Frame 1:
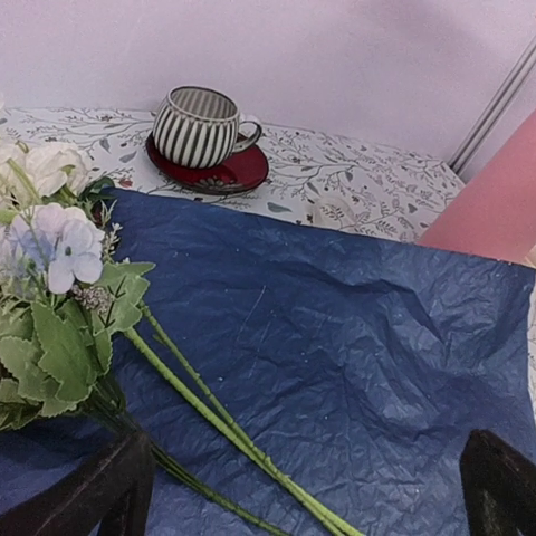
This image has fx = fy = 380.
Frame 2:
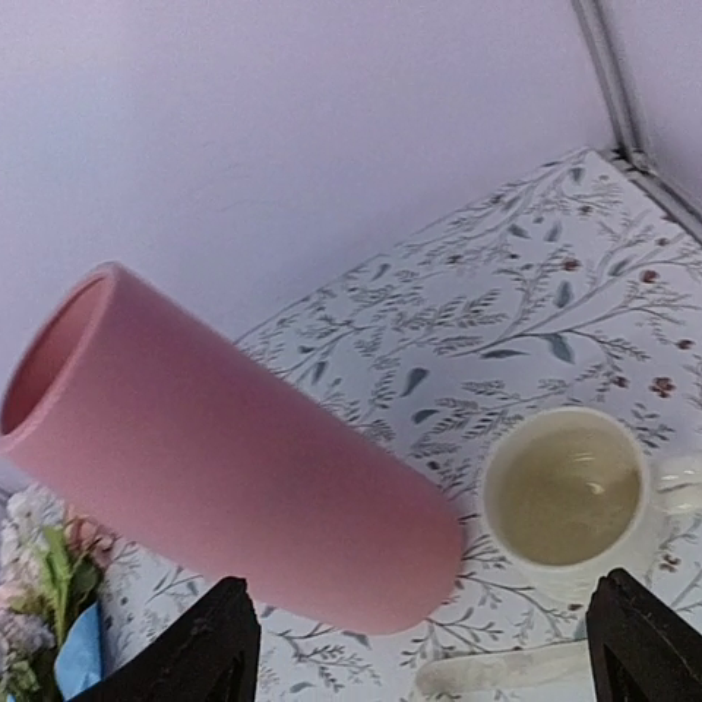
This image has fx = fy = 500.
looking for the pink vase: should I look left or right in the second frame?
left
